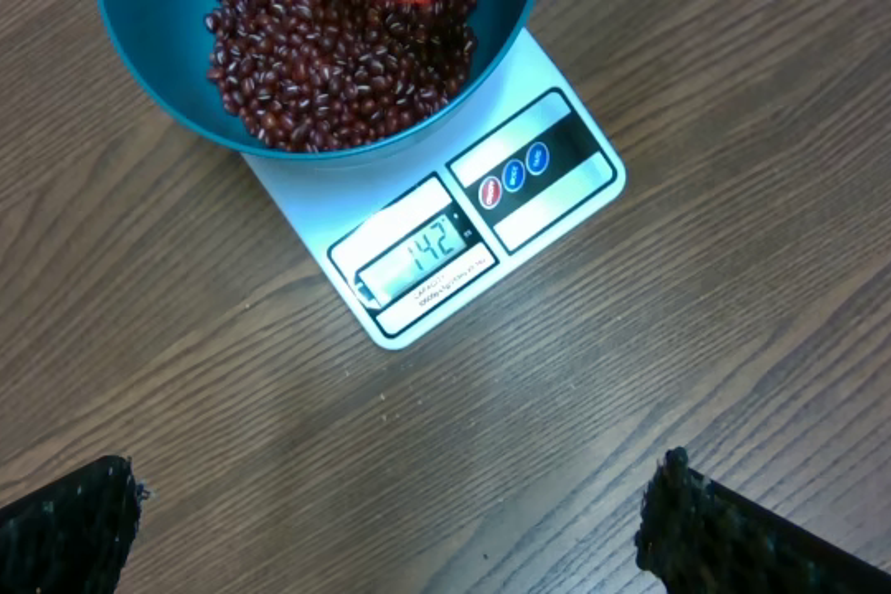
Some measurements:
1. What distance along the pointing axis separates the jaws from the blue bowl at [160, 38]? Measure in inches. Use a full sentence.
Along the gripper's pointing direction, the blue bowl at [160, 38] lies ahead of the fingertips by 7.0 in.
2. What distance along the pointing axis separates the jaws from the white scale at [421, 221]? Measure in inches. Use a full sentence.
Along the gripper's pointing direction, the white scale at [421, 221] lies ahead of the fingertips by 7.3 in.
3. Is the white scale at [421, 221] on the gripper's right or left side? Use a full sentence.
Horizontally, the white scale at [421, 221] is offset from the gripper to the right.
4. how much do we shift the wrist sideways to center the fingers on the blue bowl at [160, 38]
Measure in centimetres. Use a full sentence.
Centering the tool tip on the blue bowl at [160, 38] calls for a sideways translation of 10.0 cm to the left.
